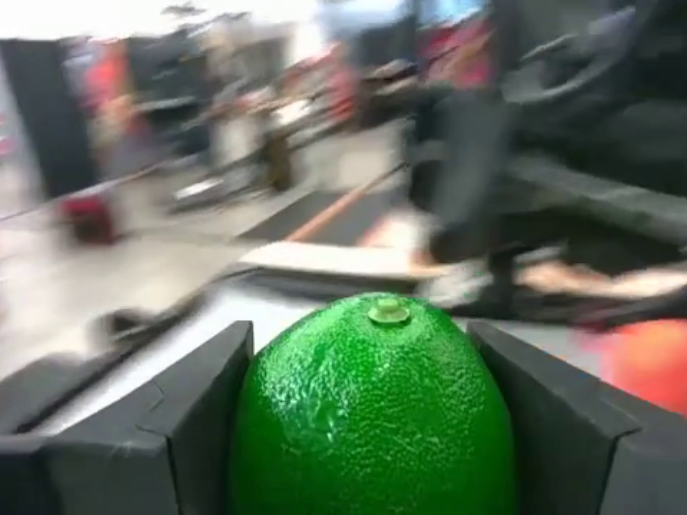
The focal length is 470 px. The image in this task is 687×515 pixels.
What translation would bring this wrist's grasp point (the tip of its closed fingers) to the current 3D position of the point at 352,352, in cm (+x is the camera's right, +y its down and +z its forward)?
(-0.3, -0.4, -3.3)

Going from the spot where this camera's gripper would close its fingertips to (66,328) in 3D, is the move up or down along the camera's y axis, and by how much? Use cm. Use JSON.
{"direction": "down", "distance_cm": 34.9}

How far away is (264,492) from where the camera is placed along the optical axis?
7.2 centimetres

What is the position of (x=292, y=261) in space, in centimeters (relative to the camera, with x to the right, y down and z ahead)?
(-7.9, 0.6, 71.1)

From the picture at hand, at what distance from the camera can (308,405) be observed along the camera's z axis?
0.072 metres

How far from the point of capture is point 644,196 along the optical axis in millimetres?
173

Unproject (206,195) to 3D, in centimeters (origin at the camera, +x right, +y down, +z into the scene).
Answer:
(-128.8, -58.4, 430.2)

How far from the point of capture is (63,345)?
217.2 cm

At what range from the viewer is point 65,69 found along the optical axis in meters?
3.824

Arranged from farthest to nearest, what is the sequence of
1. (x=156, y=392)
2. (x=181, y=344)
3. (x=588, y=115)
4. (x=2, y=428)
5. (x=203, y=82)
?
(x=203, y=82) → (x=181, y=344) → (x=2, y=428) → (x=588, y=115) → (x=156, y=392)

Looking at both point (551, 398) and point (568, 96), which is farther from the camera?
point (568, 96)

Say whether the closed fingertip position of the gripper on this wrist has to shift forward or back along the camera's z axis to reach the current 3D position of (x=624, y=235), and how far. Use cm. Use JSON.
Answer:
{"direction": "forward", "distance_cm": 7.0}

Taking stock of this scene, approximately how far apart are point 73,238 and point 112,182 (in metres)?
0.913

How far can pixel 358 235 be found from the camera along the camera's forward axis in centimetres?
323.5

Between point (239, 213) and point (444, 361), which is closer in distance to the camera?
point (444, 361)

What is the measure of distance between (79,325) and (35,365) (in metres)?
0.352

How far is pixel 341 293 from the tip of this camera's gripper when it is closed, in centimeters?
48.3

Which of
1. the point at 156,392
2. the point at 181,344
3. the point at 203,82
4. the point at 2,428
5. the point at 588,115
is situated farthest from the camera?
the point at 203,82

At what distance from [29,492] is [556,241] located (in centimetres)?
20.0

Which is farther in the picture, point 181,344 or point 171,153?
point 171,153

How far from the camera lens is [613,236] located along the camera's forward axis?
0.600ft

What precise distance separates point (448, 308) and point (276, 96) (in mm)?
4864

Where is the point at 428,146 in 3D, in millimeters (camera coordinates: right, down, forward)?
(36, -48, 202)

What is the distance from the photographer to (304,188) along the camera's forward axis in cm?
460.0

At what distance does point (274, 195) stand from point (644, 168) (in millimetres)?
4383

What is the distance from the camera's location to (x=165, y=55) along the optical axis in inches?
144.24

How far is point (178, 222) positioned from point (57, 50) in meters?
1.761
